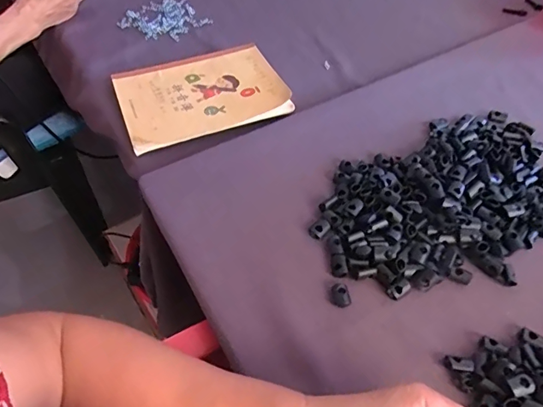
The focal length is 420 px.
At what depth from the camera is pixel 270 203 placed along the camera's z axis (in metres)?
0.448

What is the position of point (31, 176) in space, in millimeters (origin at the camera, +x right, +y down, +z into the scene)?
(-428, -48, 723)

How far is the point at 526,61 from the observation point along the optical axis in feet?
2.039

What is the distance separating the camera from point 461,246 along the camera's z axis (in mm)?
429

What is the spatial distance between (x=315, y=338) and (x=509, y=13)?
2.222 ft

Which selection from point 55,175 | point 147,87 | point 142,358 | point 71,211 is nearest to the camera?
point 142,358

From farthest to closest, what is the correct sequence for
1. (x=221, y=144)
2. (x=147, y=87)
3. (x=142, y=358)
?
1. (x=147, y=87)
2. (x=221, y=144)
3. (x=142, y=358)

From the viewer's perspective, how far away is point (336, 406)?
275 millimetres

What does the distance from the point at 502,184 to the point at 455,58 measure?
227 mm

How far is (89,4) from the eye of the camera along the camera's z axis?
0.674m

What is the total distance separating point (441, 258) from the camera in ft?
1.367

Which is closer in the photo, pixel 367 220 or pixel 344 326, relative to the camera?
pixel 344 326

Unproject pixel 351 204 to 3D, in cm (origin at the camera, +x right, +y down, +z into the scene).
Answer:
(8.0, 0.1, 43.8)

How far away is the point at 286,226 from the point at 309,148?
0.107 metres

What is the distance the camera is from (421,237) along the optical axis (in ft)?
1.391

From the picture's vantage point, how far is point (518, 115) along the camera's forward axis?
555 millimetres

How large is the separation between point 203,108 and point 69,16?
31.9 centimetres

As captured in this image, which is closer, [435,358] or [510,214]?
[435,358]

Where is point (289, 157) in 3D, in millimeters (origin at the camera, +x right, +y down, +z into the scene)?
(20, -51, 482)

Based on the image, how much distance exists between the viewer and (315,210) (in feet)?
1.451

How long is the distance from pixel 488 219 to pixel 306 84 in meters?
0.291

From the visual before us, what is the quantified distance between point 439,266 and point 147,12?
0.589m

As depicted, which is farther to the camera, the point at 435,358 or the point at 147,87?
the point at 147,87
